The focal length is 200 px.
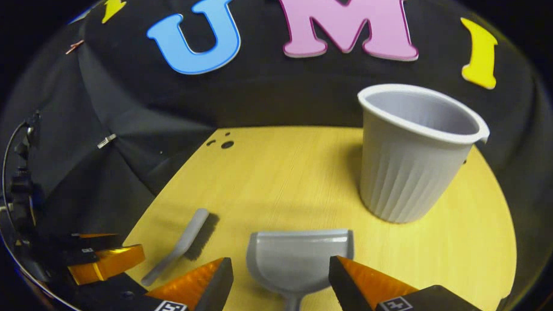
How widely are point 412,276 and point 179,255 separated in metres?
0.451

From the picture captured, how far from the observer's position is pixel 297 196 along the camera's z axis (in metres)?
0.448

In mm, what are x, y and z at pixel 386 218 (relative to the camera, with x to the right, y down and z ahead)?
(223, 137, 324)

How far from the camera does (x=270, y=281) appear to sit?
26.6 centimetres

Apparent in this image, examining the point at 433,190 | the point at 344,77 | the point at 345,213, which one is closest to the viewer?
the point at 433,190

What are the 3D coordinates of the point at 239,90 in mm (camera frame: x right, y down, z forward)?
(-127, -263, 636)

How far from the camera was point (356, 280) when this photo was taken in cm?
8.8

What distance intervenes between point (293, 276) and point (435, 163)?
307 millimetres

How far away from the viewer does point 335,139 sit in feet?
2.138

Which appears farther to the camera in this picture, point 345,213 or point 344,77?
point 344,77

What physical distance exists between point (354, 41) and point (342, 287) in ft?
1.925

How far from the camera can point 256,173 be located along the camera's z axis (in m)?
0.548

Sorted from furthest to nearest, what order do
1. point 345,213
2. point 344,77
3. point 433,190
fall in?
point 344,77 > point 345,213 > point 433,190

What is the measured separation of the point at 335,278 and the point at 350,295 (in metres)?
0.032

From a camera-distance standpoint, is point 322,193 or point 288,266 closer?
point 288,266

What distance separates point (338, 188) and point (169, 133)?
750 millimetres

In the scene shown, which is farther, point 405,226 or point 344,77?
point 344,77

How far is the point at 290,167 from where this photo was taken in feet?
1.814

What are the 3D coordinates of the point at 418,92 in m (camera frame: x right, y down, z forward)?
(0.318, -0.176, 0.328)

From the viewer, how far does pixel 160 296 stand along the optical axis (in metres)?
0.064

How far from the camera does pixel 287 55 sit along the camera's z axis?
1.628 ft

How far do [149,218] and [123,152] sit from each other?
1.528 ft

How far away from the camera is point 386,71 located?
1.502ft
